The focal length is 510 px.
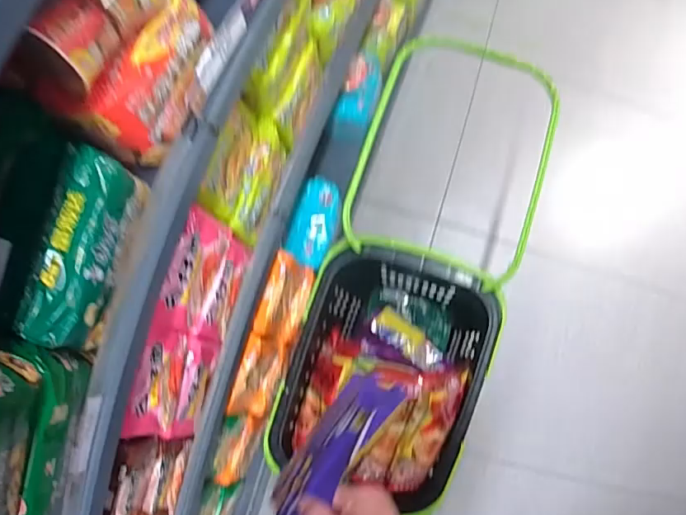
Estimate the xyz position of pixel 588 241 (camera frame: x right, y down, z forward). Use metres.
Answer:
(0.739, -0.050, 1.394)

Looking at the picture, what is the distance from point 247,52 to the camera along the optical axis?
621 millimetres

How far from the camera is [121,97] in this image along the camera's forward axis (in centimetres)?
46.2

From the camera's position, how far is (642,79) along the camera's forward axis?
151.3 cm

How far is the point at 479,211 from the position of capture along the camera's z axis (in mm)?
1435

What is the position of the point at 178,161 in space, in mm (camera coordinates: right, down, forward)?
(-192, -111, 559)

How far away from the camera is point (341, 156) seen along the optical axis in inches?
51.15

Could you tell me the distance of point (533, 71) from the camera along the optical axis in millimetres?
993

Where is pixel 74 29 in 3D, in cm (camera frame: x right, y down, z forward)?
(-25.3, -21.1, 38.8)

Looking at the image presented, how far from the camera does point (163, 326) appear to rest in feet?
2.24

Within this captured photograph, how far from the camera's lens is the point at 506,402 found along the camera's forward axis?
4.421 ft

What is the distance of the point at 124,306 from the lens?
527 millimetres
